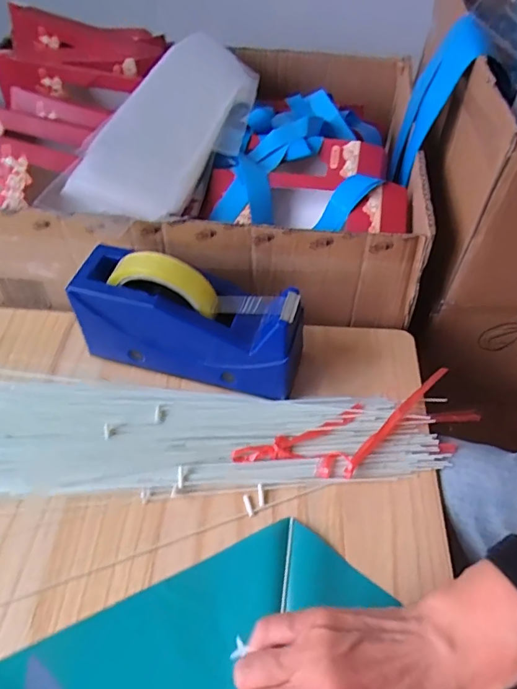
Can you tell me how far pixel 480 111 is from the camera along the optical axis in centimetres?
42.2

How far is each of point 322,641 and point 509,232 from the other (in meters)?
0.368

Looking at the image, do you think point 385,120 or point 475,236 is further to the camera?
point 385,120

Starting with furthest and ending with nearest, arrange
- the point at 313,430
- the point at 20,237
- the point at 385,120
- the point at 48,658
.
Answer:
the point at 385,120 → the point at 20,237 → the point at 313,430 → the point at 48,658

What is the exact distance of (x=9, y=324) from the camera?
0.497 metres

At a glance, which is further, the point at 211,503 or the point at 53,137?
the point at 53,137

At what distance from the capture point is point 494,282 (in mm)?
478

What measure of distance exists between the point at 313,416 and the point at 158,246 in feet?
0.732

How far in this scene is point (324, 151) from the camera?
53.1 cm

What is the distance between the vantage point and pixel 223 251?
459 mm

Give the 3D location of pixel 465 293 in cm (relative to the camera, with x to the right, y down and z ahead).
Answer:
(21.5, -5.3, 49.2)

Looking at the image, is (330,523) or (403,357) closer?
(330,523)

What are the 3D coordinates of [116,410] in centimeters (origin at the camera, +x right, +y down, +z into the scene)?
(-12.9, 6.0, 42.8)

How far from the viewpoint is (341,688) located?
0.739 feet

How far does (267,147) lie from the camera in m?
0.526

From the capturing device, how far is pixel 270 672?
0.245 metres

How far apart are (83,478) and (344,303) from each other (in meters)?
0.296

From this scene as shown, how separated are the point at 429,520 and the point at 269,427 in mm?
149

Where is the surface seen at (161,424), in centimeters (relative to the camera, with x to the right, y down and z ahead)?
(-8.6, 7.1, 41.8)

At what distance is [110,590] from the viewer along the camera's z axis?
345 mm

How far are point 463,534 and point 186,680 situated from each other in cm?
23.3

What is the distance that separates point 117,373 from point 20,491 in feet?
0.421

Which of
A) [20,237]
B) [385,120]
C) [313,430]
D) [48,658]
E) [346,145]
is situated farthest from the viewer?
[385,120]
